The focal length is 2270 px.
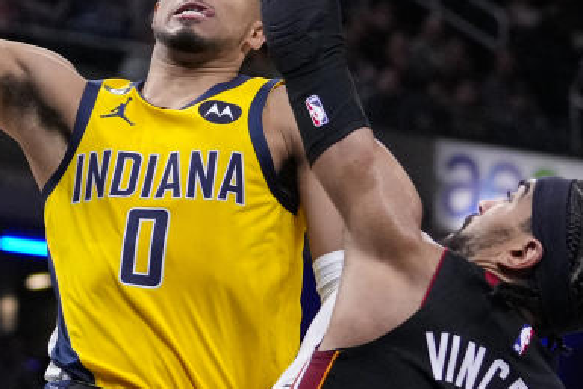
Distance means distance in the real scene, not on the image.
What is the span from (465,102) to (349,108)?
653 inches

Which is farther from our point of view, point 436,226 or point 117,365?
point 436,226

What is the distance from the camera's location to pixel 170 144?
5191 mm

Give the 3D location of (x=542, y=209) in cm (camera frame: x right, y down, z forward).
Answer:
(45, 3, 412)

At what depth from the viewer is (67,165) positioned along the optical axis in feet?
17.3

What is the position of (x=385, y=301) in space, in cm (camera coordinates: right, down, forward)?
(17, 20, 415)

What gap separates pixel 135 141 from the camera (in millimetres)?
5216

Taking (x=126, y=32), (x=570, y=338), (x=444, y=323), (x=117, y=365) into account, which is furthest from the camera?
(x=570, y=338)

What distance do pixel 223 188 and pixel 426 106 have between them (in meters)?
14.4

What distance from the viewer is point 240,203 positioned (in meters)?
5.12

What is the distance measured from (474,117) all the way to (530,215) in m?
15.7

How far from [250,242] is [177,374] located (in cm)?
34

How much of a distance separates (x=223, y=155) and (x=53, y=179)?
416 mm

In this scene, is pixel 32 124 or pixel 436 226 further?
pixel 436 226

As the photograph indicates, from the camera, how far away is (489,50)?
22649 millimetres

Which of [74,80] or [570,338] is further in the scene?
[570,338]

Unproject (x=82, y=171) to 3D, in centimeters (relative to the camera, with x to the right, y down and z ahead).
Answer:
(-48, -5, 522)

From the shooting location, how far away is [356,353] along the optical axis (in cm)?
415

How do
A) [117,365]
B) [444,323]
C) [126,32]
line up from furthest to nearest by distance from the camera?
1. [126,32]
2. [117,365]
3. [444,323]

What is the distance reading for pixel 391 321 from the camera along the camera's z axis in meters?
4.14

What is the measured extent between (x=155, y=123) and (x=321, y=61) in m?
1.10

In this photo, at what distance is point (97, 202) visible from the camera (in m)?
5.15

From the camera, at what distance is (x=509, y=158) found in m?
19.9
